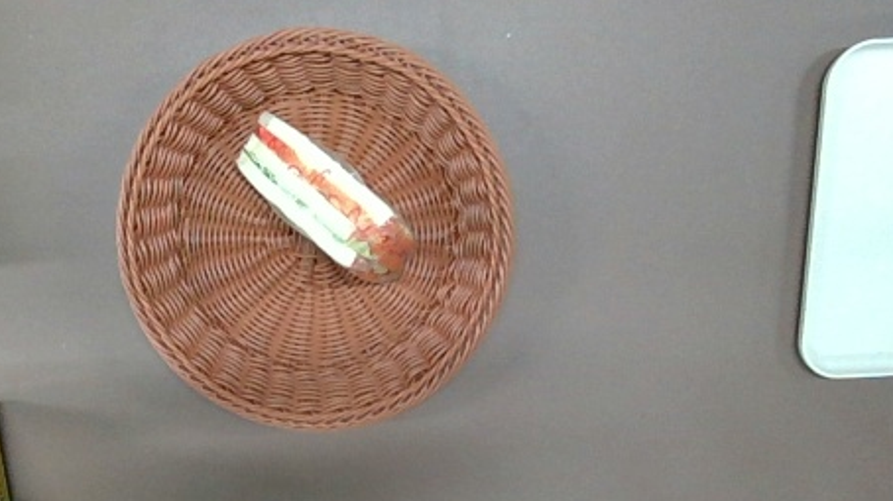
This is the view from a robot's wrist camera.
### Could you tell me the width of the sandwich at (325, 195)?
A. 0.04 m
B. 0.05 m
B. 0.05 m

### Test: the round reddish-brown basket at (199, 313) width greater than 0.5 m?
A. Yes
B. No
B. No

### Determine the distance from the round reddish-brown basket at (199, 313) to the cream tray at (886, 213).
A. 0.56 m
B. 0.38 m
A. 0.56 m

